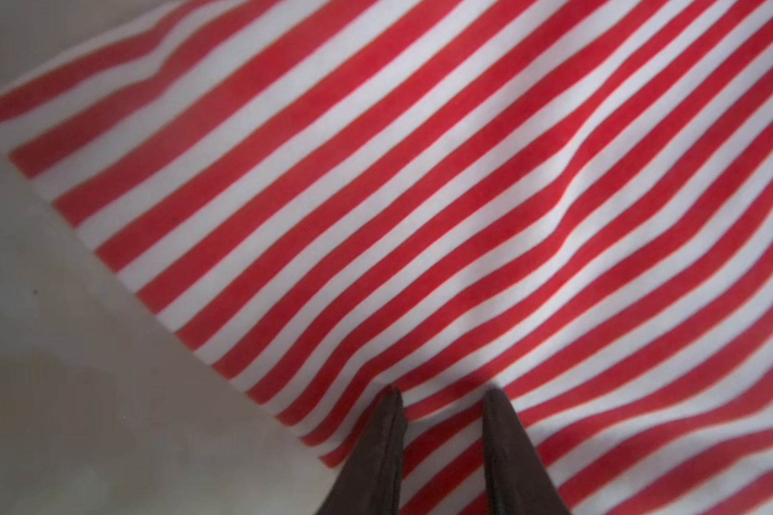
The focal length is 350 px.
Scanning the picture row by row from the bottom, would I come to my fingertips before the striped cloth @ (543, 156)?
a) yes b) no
a
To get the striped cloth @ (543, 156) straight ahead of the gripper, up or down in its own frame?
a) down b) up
b
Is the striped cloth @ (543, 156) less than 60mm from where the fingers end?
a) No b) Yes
a
